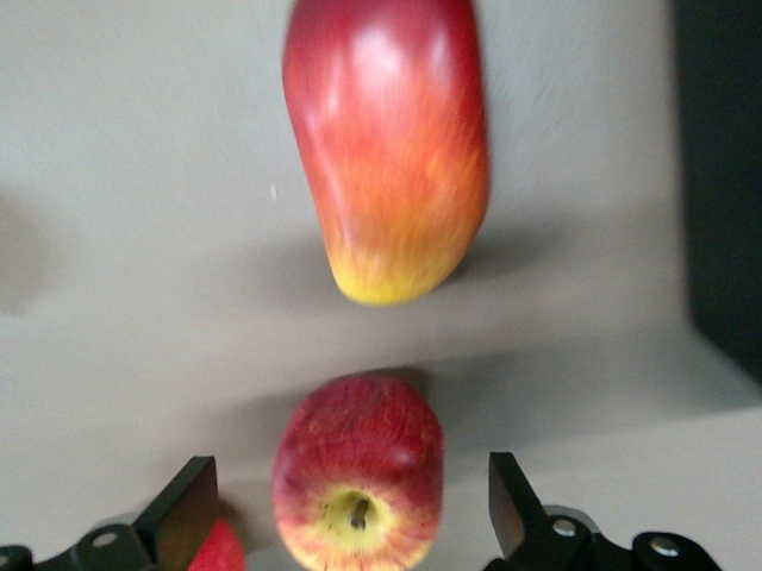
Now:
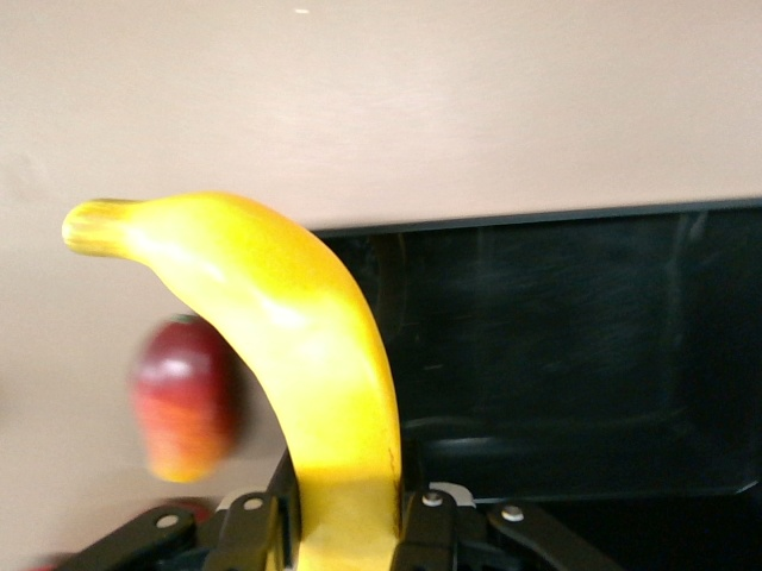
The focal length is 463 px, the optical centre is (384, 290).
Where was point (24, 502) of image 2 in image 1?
[97, 412]
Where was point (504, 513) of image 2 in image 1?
on the gripper
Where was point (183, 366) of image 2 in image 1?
out of view
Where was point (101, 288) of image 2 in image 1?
out of view
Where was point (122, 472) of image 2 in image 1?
[246, 339]
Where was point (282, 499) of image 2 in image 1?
on the gripper
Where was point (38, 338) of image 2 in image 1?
[79, 90]
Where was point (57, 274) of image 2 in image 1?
out of view
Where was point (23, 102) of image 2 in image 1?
out of view
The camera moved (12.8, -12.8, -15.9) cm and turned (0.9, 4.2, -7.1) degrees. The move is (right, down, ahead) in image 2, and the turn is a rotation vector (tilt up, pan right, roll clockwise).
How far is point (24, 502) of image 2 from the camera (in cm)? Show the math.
Same point in image 1: (97, 412)
Lens distortion: small
With the camera's turn undone = (97, 412) rotated by (-0.9, -4.2, 7.1) degrees = (32, 386)
Parallax in y = 386 - 502 = -116 px
Pixels from centre = 386 - 290 = 96 px
Depth = (focal length * move down - pixels from centre * move ahead) / parallax = (463 * (-12.8) - 96 * (-15.9)) / (-116) = (-5926.4 - (-1526.4)) / (-116) = -4400 / (-116) = 37.9 cm
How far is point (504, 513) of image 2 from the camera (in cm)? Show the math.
Same point in image 1: it moves with the camera, so can't triangulate
Depth by eye: about 10.8 cm
